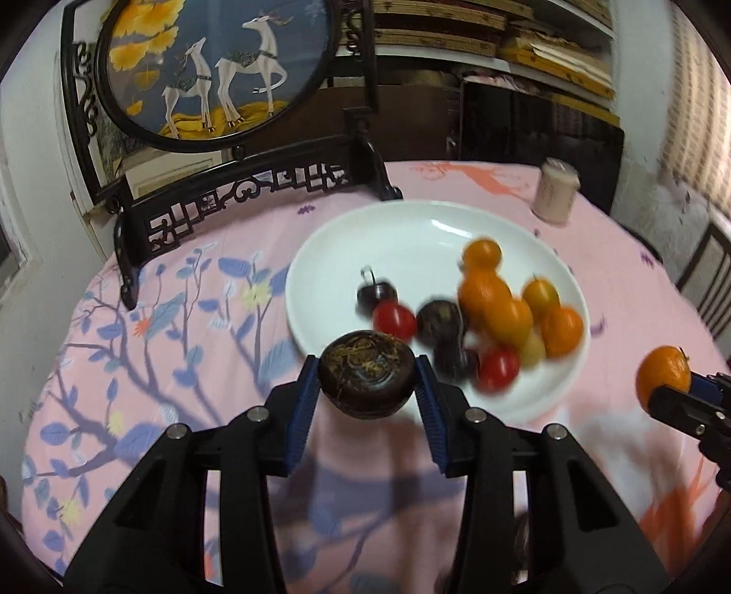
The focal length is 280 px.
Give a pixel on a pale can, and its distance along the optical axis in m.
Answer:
[555, 195], 0.324 m

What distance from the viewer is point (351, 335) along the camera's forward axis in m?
0.123

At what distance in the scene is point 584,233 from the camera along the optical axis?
13.12 inches

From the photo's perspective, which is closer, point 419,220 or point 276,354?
point 276,354

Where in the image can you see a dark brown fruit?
(367,375)

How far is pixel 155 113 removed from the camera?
200 millimetres

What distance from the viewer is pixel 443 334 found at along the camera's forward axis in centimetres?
18.3

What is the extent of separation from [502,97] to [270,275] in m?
1.079

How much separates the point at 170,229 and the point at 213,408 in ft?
0.845

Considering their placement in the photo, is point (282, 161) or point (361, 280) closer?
point (361, 280)

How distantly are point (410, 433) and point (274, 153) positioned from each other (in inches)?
13.52

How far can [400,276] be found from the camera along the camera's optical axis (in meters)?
0.259

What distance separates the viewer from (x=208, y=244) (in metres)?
0.315

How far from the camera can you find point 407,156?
1019mm

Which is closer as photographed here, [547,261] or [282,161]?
[547,261]

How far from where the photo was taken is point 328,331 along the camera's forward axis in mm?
204

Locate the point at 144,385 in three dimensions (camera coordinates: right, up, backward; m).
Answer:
(-0.191, -0.083, -0.176)

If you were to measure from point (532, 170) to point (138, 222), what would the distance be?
75.9 centimetres

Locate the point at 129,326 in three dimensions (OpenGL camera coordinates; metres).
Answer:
(-0.258, -0.041, -0.225)

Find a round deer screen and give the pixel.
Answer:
(215,69)
